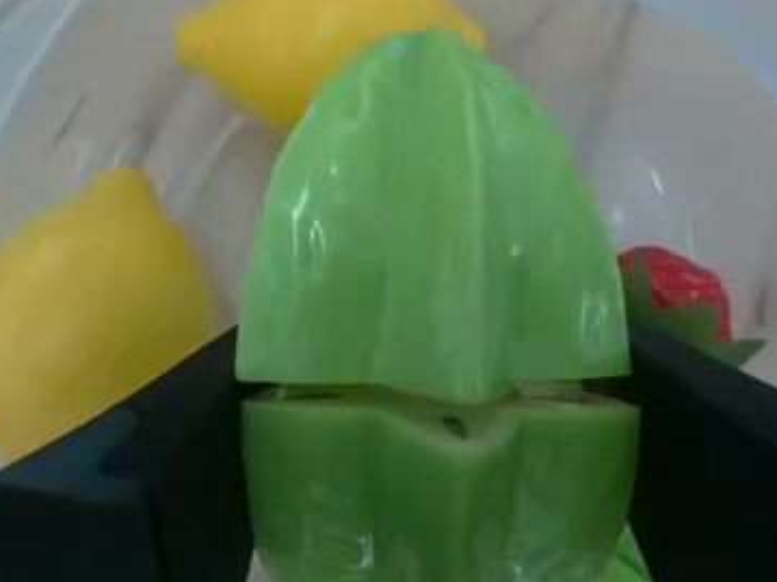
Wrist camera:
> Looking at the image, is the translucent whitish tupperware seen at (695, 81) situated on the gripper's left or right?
right
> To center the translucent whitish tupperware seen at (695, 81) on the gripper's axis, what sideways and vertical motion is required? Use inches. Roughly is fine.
right 3; up 1
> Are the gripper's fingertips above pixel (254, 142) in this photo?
no
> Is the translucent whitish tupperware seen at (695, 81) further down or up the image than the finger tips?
up
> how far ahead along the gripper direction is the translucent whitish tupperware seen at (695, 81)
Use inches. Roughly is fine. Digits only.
4
